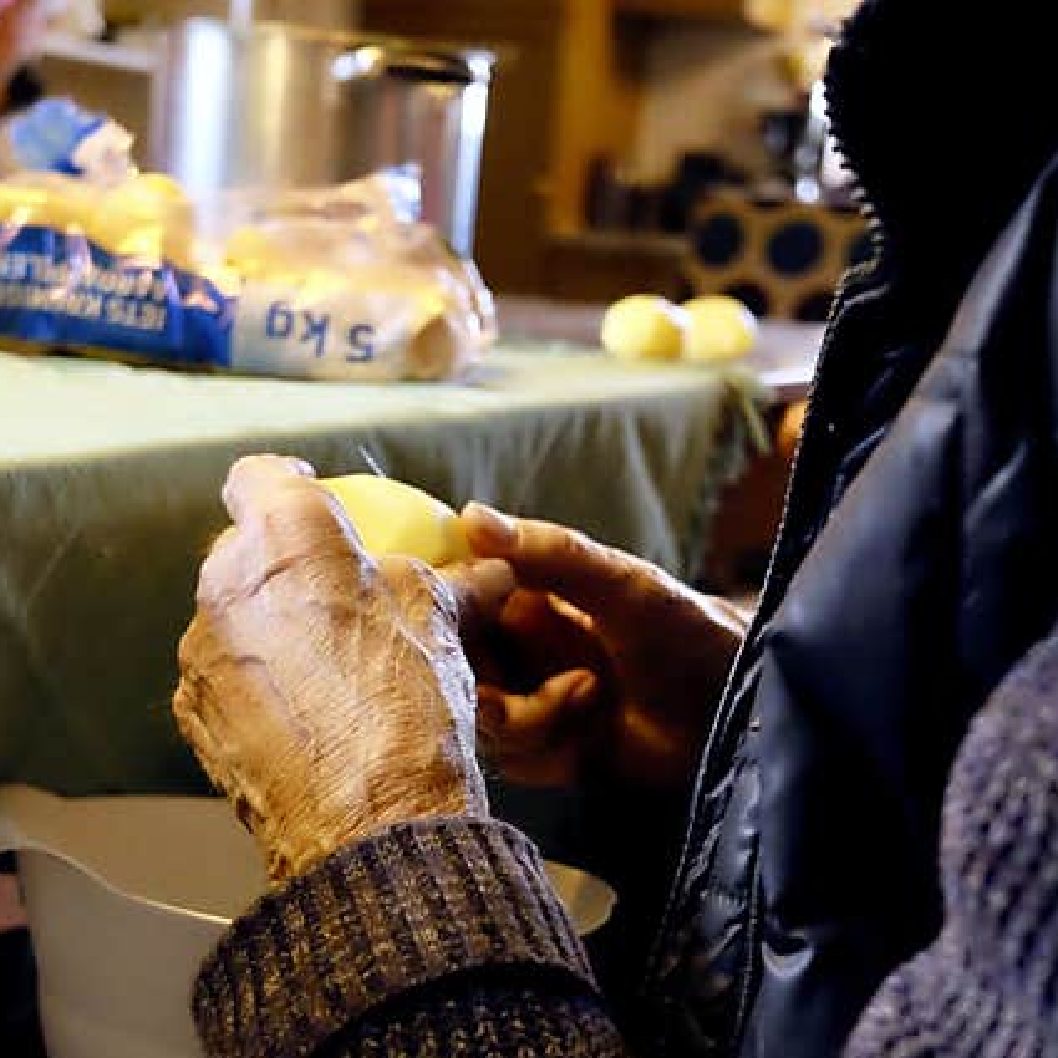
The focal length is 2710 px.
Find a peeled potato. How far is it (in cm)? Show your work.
Location: (399, 519)
Endpoints: (319, 479), (466, 553)
Size in the image = √((466 − 319)² + (553 − 479)²) = 165 px
True size ≈ 5.3 cm
Depth = focal length × true size ÷ size in the image = 2710 × 5.3 ÷ 165 = 87.0 cm
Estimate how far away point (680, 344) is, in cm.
126.6
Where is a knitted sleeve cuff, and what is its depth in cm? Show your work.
Location: (369, 949)
Endpoints: (205, 1039), (538, 860)
Size in the image = √((538 − 205)² + (1039 − 860)²) = 378 px
True size ≈ 9.8 cm
Depth = focal length × true size ÷ size in the image = 2710 × 9.8 ÷ 378 = 70.3 cm
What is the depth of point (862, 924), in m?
0.673
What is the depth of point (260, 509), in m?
0.787
